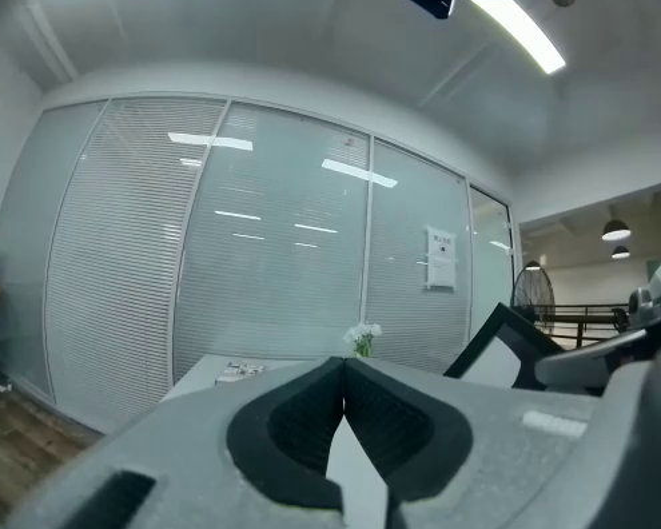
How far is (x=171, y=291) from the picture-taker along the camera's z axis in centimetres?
94.1

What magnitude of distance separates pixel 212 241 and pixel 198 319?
1.435ft

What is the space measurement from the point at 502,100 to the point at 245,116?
8.581 ft

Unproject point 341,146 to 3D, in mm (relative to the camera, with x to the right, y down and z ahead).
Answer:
(70, -855, 1329)

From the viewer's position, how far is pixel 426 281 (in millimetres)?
1419

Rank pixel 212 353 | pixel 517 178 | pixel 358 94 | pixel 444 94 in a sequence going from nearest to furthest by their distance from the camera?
pixel 212 353 → pixel 358 94 → pixel 444 94 → pixel 517 178

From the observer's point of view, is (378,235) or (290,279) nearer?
(290,279)

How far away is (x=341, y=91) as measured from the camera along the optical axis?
1.409 meters

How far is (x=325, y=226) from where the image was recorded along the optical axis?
4.033 ft

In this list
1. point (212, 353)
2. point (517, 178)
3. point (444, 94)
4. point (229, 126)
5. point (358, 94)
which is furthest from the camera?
point (517, 178)

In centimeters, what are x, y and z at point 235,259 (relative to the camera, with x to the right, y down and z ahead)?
(-52.4, -2.5, 106.4)

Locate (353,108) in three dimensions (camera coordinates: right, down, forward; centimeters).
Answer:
(17.4, -129.4, 141.8)

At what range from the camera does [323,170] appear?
49.94 inches

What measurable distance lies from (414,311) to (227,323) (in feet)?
3.985

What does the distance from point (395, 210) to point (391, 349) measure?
99.0 cm

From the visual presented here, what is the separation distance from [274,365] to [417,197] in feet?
5.036

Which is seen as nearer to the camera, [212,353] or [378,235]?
[212,353]

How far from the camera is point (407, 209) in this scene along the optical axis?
4.723 feet

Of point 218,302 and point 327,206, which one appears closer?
point 218,302

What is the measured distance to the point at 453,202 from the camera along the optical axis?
1616 mm

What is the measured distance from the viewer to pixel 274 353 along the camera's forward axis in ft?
3.502

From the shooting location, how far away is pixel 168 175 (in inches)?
38.44

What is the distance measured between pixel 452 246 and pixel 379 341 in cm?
100.6
